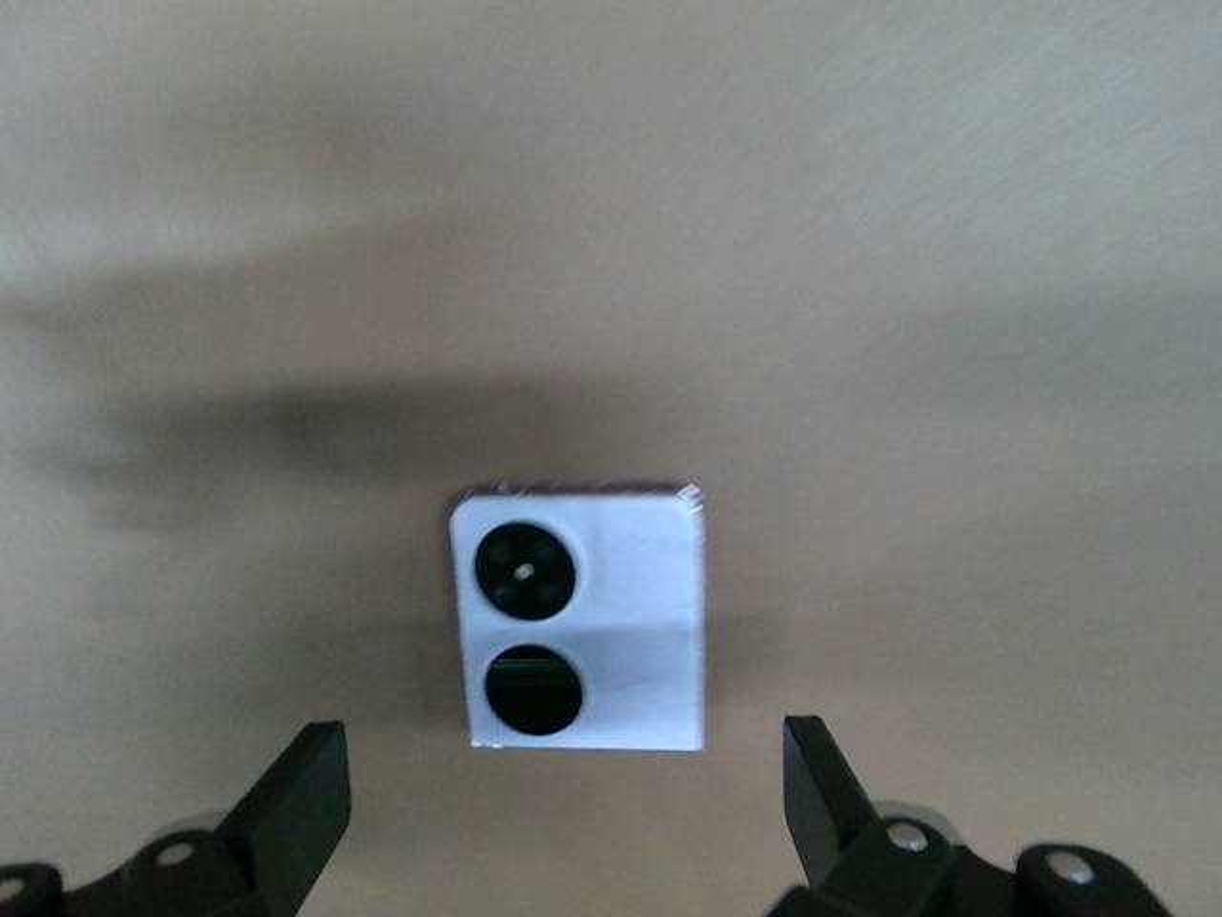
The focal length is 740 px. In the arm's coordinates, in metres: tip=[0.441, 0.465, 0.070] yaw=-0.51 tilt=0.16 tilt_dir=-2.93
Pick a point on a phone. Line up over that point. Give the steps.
Phone: pixel (579, 577)
Where the gripper would land: (599, 622)
Offset right in the picture ≈ -0.006 m
Offset up in the picture ≈ 0.014 m
Picture right, in the arm's axes = (cos(yaw), sin(yaw)) = (cos(-0.51), sin(-0.51)) = (0.873, -0.488)
Picture up, in the arm's axes = (-sin(yaw), cos(yaw)) = (0.488, 0.873)
Move = offset right * picture right + offset up * picture up = -0.006 * (0.873, -0.488) + 0.014 * (0.488, 0.873) = (0.002, 0.015) m
New position = tip + move = (0.441, 0.465) + (0.002, 0.015) = (0.443, 0.480) m
Distance to move = sqrt(0.002^2 + 0.015^2) = 0.015 m
Lined up before the move (within 0.02 m)? 0.015 < 0.02, so yes
